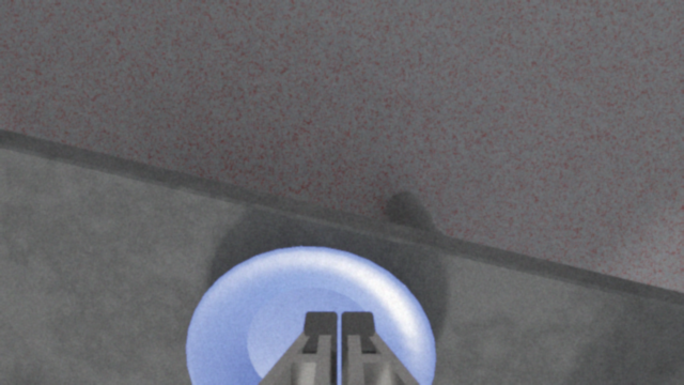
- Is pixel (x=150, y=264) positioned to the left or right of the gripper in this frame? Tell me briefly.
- Left, I think.
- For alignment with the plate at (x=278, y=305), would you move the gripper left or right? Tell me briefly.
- The answer is left.
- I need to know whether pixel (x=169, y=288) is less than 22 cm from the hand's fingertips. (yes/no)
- yes
